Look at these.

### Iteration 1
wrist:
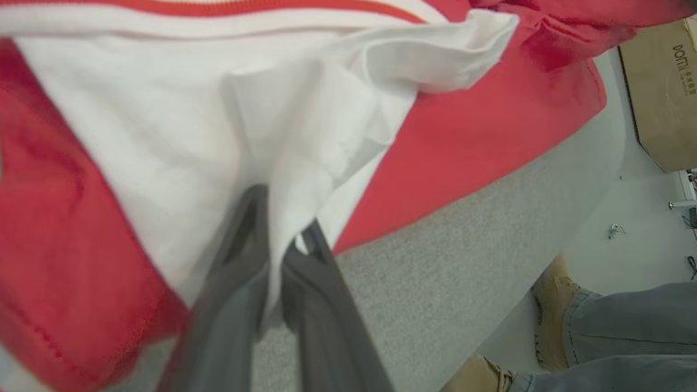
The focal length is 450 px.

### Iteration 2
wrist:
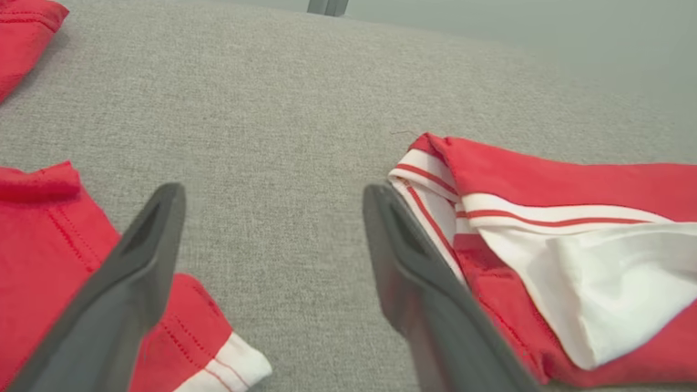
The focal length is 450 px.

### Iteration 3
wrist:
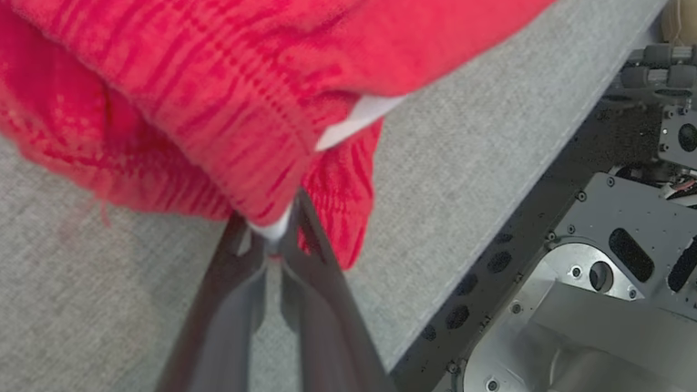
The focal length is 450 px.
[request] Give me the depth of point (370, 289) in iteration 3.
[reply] About 12.4 centimetres from the camera.
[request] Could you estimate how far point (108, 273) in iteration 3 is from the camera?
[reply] About 8.9 centimetres from the camera.
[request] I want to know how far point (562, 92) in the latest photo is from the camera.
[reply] 14.5 centimetres or so.
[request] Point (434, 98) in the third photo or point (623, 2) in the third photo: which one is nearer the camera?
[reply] The closer one is point (434, 98) in the third photo.
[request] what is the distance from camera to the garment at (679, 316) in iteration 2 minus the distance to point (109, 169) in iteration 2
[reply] 3.4 centimetres more distance.
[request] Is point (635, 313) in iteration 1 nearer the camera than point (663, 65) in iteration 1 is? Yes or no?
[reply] Yes
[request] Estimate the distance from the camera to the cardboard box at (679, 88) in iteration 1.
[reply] The depth is 197.5 centimetres.
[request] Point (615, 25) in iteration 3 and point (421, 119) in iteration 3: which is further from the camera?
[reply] Point (615, 25) in iteration 3 is further.
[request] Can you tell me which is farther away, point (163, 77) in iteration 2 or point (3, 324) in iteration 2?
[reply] point (163, 77) in iteration 2
